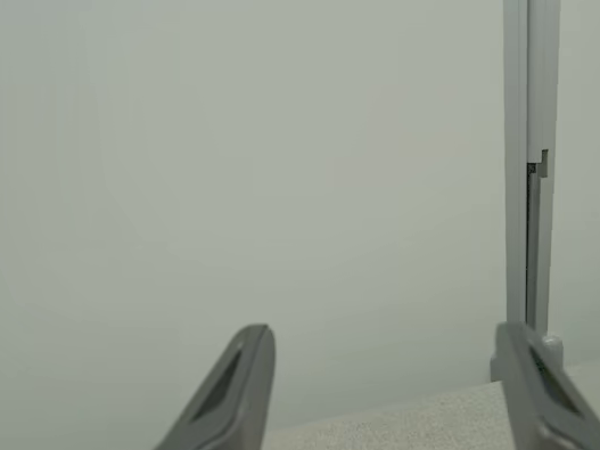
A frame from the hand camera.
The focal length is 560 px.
| closest to lens, the surface at x=573, y=321 or the surface at x=342, y=148 | The surface at x=342, y=148 |
| the surface at x=169, y=193 camera depth | 25.0 inches |
| depth at the surface at x=458, y=179 | 25.9 inches |
| Euclidean the surface at x=342, y=148–the surface at x=327, y=307 | 7.5 inches |
